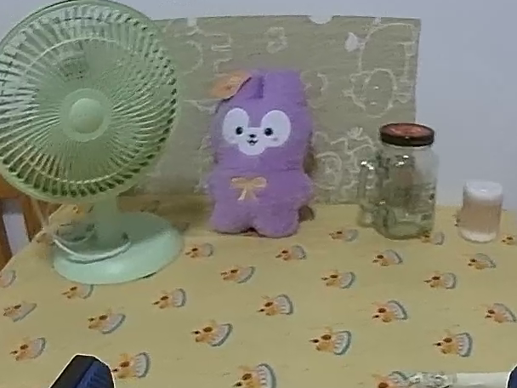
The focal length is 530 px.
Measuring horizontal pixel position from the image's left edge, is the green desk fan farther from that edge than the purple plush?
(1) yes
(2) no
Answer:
(2) no
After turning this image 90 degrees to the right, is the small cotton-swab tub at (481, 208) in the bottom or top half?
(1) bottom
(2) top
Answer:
(1) bottom
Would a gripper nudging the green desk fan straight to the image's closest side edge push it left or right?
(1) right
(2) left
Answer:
(2) left
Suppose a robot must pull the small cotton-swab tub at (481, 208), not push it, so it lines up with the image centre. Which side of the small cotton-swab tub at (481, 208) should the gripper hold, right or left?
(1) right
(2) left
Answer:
(2) left
